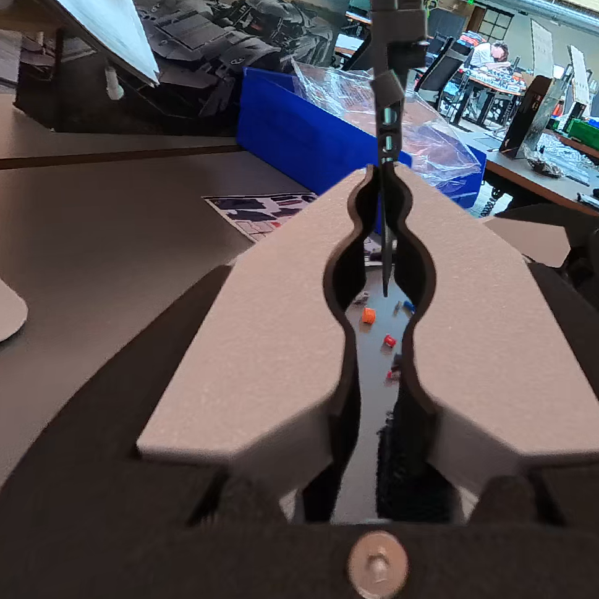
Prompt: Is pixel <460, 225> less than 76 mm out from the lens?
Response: Nope

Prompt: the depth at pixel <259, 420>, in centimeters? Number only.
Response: 7.2

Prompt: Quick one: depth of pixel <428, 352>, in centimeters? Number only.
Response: 7.7

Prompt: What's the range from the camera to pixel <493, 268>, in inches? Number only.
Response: 3.5

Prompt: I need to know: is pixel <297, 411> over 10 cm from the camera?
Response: Nope

